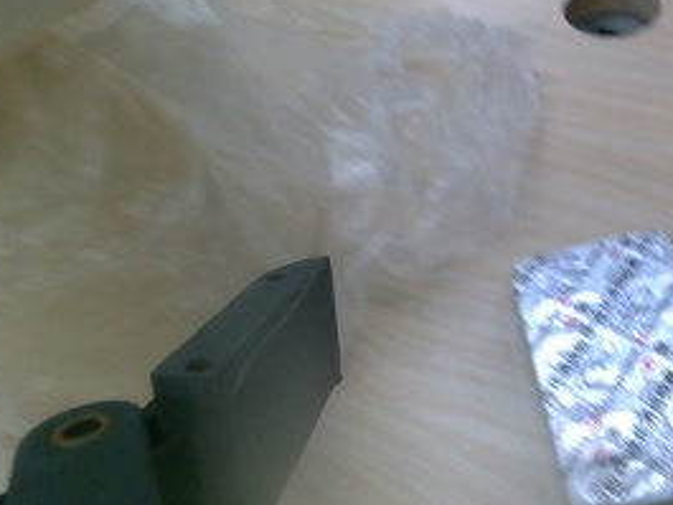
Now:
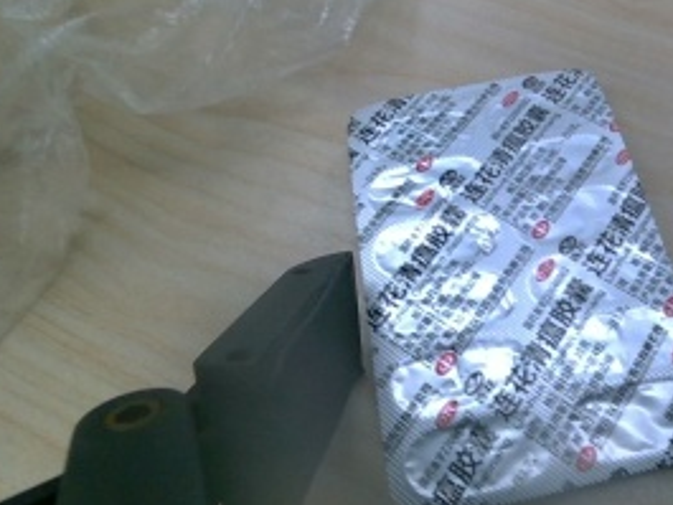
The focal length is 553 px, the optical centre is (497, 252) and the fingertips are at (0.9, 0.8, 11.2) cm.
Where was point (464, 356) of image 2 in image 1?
[604, 419]
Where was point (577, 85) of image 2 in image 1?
[655, 241]
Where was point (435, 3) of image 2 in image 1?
[553, 183]
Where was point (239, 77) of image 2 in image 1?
[444, 248]
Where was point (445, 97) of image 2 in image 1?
[570, 252]
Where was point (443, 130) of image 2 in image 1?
[574, 276]
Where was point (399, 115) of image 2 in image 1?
[544, 266]
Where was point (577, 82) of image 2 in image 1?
[655, 239]
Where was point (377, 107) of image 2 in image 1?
[528, 260]
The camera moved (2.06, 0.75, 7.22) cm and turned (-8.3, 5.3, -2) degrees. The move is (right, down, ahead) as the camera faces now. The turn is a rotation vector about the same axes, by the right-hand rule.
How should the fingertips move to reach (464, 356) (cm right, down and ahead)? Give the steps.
Match in image 1: (604, 419)
Lens distortion: small
Corrected for the turn = (604, 419) rotated by (8.3, -5.3, 2) degrees = (545, 336)
Parallax in x = 545 - 464 = 81 px
Pixels from centre = 545 - 497 = 48 px
Depth = (focal length * move right - pixels from centre * move ahead) / parallax = (553 * 2.06 - 48 * 7.22) / 81 = (1139.18 - 346.56) / 81 = 792.62 / 81 = 9.8 cm
Right of the camera = (x - centre x) * depth / focal length = (464 - 497) * 9.8 / 553 = -0.6 cm
Down from the camera = (y - centre y) * depth / focal length = (356 - 252) * 9.8 / 553 = 1.8 cm
Offset = (right, down, depth) - fingertips = (-0.6, 1.8, 9.8) - (0.9, 0.8, 11.2) = (-1.5, 1.0, -1.4) cm
Between the fingers? yes
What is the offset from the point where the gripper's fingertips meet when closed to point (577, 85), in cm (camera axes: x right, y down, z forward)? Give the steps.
Match in image 1: (655, 241)
Lens distortion: small
Corrected for the turn = (655, 241) rotated by (8.3, -5.3, 2) degrees = (604, 166)
Parallax in y = 166 - 85 = 81 px
Pixels from centre = 166 - 252 = -86 px
Depth = (focal length * move down - pixels from centre * move ahead) / parallax = (553 * 0.75 - (-86) * 7.22) / 81 = (414.75 - (-620.92)) / 81 = 1035.67 / 81 = 12.8 cm
Right of the camera = (x - centre x) * depth / focal length = (577 - 497) * 12.8 / 553 = 1.9 cm
Down from the camera = (y - centre y) * depth / focal length = (85 - 252) * 12.8 / 553 = -3.9 cm
Offset = (right, down, depth) - fingertips = (1.9, -3.9, 12.8) - (0.9, 0.8, 11.2) = (1.0, -4.7, 1.6) cm
Between the fingers? no
